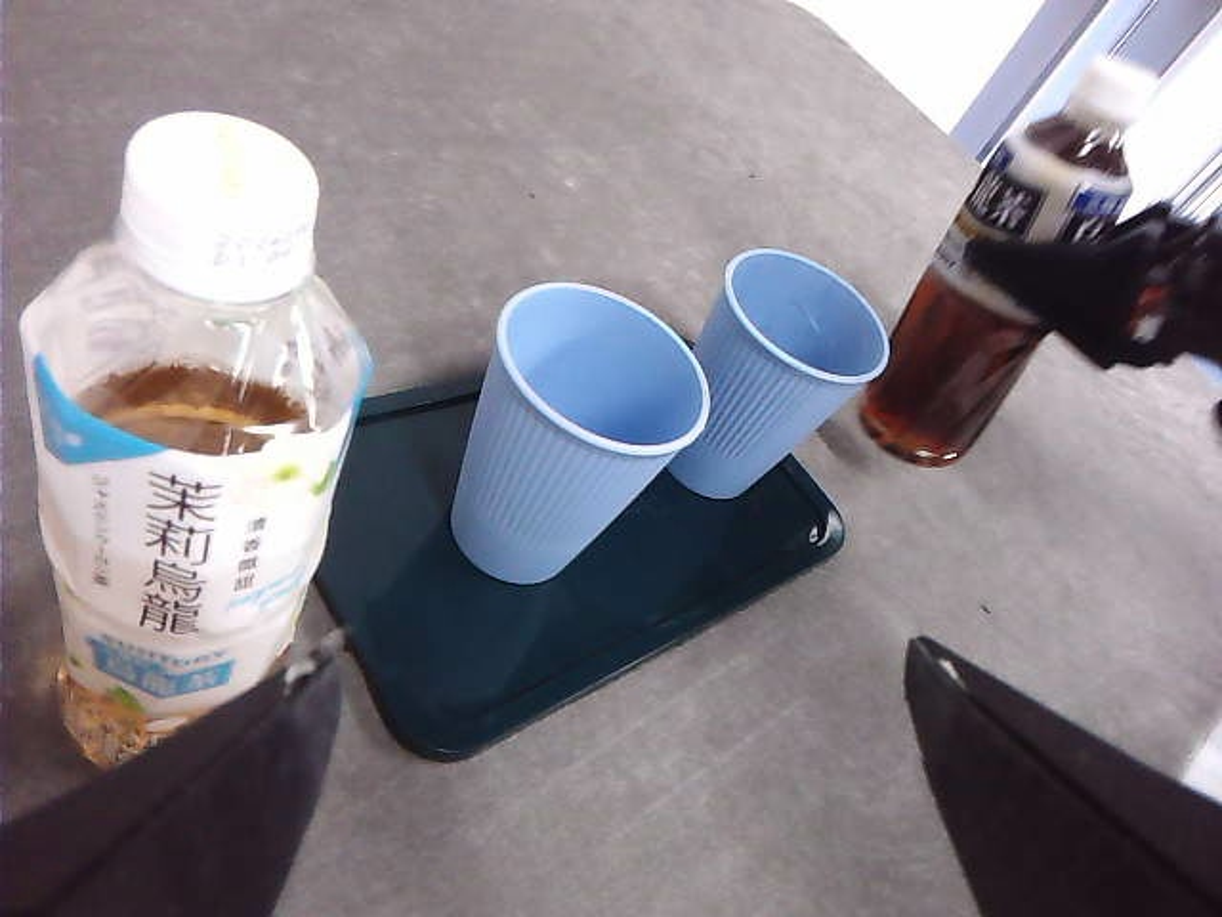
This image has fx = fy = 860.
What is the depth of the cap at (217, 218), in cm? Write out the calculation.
Real size ≈ 3.2 cm
Opposite edges: (208, 299), (230, 117)
Size in the image = √((230 - 208)² + (299 - 117)²) = 183 px
Distance from the camera = focal length × real size / size in the image = 860 × 3.2 / 183 = 15.0 cm
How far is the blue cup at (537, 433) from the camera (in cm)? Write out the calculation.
Real size ≈ 11.9 cm
Opposite edges: (451, 520), (654, 317)
Size in the image = √((654 - 451)² + (520 - 317)²) = 287 px
Distance from the camera = focal length × real size / size in the image = 860 × 11.9 / 287 = 35.7 cm
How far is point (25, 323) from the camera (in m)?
0.160
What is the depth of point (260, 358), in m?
0.163
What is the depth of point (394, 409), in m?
0.400
